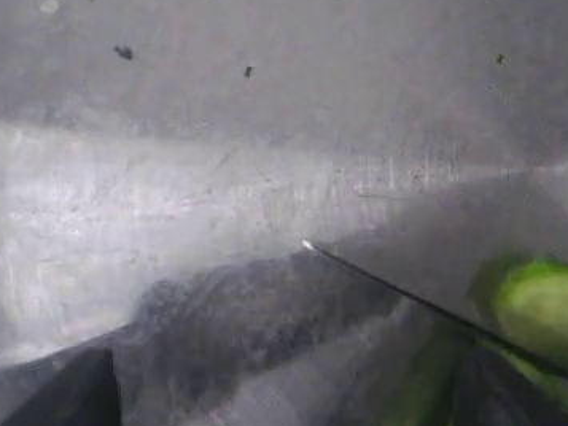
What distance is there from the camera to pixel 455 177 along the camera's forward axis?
149 mm

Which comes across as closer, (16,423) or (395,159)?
(16,423)

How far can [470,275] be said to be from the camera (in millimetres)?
148

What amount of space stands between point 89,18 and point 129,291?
0.160 ft

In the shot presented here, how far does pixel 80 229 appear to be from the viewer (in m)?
0.136

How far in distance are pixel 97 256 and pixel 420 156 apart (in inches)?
2.45

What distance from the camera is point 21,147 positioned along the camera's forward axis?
13.5 cm

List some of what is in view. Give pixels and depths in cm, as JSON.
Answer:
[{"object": "plate", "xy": [172, 89], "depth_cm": 14.1}]

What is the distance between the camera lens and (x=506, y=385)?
10.2 cm

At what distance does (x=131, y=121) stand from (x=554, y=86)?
0.268ft

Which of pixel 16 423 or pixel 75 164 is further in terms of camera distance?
pixel 75 164

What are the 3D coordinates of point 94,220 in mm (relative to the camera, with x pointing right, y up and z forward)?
(-33, -1, 136)

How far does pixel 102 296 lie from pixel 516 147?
0.083 meters

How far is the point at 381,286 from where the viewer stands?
0.144 metres

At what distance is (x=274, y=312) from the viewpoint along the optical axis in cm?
14.1

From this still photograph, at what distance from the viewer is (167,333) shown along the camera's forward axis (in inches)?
5.42

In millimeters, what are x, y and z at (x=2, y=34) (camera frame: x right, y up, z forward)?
(-48, 31, 135)
